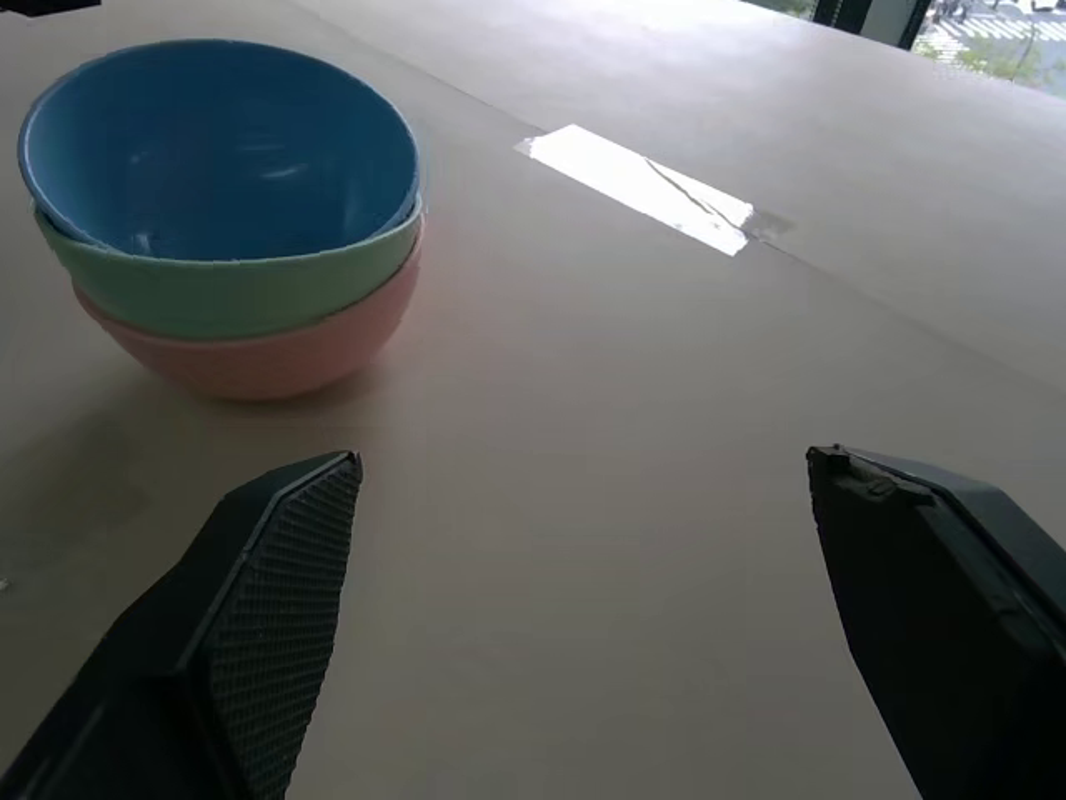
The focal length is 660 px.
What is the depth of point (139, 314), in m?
0.208
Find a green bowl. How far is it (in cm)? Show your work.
Position in the image: (234, 287)
Edges: (72, 276), (400, 266)
Size in pixels = √((400 − 72)² + (276 − 266)²) = 328 px
True size ≈ 10.3 cm
Depth = focal length × true size ÷ size in pixels = 660 × 10.3 ÷ 328 = 20.7 cm
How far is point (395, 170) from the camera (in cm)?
25.9
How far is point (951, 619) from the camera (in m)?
0.066
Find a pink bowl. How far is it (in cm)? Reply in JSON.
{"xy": [267, 359], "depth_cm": 22.4}
